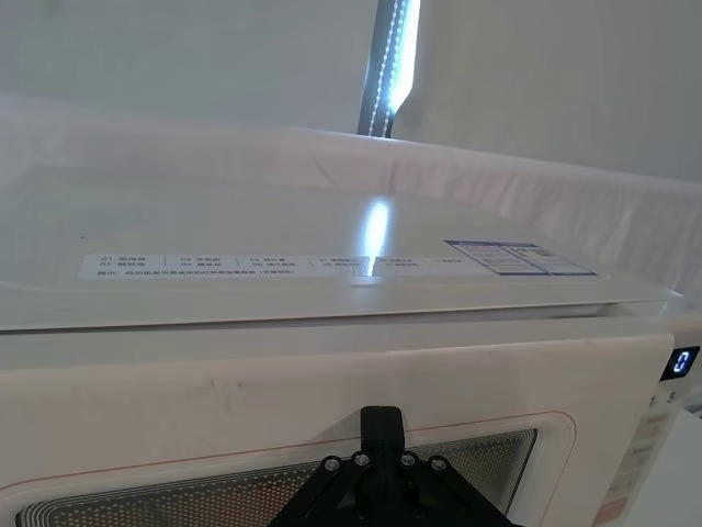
Input: Looking at this photo, what's the depth of the door panel located at <166, 407> in mm?
Output: The door panel located at <166, 407> sits about 155 millimetres away.
Input: Which is the closer of the two, pixel <399, 176> or pixel <631, 38>?
Output: Pixel <399, 176>, I think.
Input: What's the length of the vector from pixel <351, 361> to the door panel located at <166, 407> in mm?
Output: I get 69 millimetres.
Input: Which one's further back, pixel <123, 123> or pixel <591, 212>?
Output: Looks like pixel <591, 212>.
Input: How far away from the viewer does pixel <191, 89> sit in mm?
Output: 605 millimetres, roughly.
Input: In this picture, how far from the camera is pixel <351, 361> in mm?
Output: 168 millimetres from the camera.
